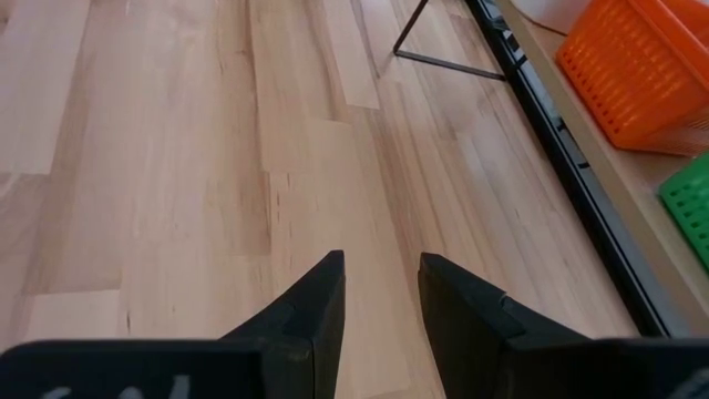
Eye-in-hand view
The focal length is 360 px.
How far from the tips of my gripper is the green basket @ (685, 187)? A rough figure will do.

Something like 21 cm.

Give the lateral move that would center the gripper on the orange basket @ (634, 51). A rough figure will do.

16 cm to the right, more or less.

What advance is still needed to bring the fingertips level with the orange basket @ (634, 51)? A rough figure will do.

Roughly 14 cm.

